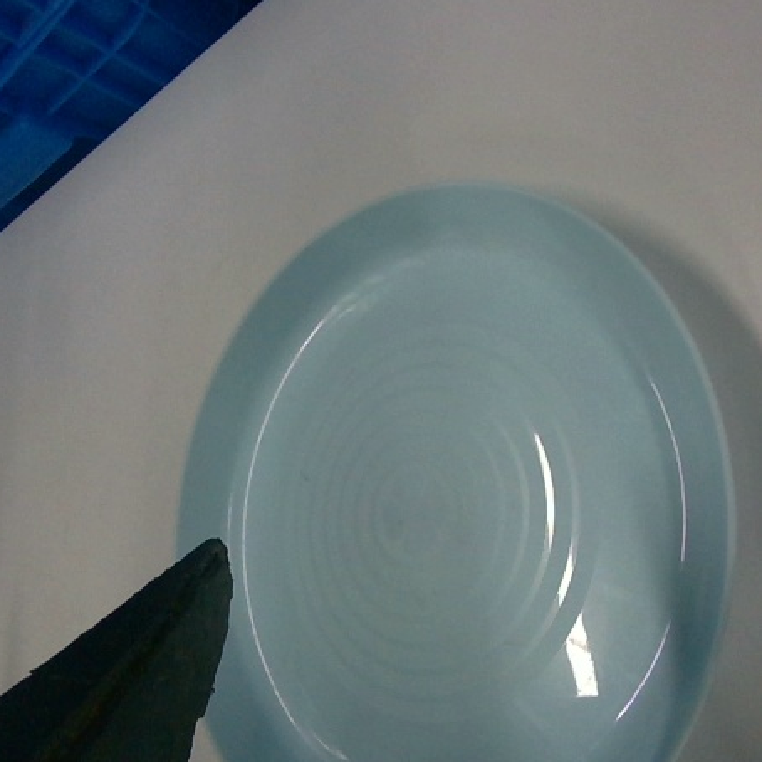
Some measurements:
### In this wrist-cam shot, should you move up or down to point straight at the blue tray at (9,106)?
up

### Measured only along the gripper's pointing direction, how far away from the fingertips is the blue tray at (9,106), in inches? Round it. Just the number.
12

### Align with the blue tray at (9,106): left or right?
left

